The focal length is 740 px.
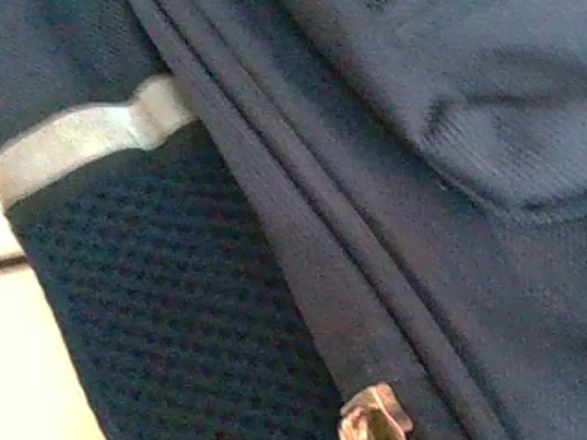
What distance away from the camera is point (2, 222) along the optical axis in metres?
0.178

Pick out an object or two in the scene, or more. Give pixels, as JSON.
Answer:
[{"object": "rougher open mesh panel", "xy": [187, 318]}]

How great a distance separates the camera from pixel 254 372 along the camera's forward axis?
130mm

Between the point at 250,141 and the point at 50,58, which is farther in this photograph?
the point at 50,58

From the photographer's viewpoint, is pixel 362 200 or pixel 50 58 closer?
pixel 362 200

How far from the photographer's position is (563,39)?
0.462 ft

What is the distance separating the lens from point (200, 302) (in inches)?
5.36

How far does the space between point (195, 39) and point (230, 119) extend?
0.021 metres

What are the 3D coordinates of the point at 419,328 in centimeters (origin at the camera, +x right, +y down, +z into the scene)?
(2.0, 1.7, 11.2)

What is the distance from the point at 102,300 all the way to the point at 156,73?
5.1cm

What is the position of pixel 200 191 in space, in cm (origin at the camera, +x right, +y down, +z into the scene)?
(-1.8, -0.5, 14.5)

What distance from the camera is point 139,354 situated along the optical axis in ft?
0.444

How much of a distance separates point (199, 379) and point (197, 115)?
5.4 cm

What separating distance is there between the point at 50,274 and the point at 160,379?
0.100 feet

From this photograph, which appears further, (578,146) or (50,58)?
(50,58)

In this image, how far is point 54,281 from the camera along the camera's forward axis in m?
0.142

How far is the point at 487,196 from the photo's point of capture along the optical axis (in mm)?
131

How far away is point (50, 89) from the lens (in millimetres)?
162
